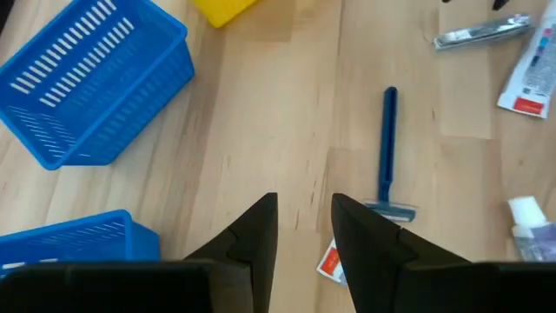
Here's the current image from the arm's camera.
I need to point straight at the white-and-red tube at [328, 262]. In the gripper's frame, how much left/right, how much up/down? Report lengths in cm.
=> 2.7 cm to the right, 9.5 cm down.
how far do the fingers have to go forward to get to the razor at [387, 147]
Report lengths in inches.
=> 5.1 in.
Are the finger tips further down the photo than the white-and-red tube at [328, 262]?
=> No.
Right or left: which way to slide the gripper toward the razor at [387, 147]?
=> Right.
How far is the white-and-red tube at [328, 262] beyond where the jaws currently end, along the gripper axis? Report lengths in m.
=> 0.082 m.
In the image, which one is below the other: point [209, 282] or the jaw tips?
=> Point [209, 282].
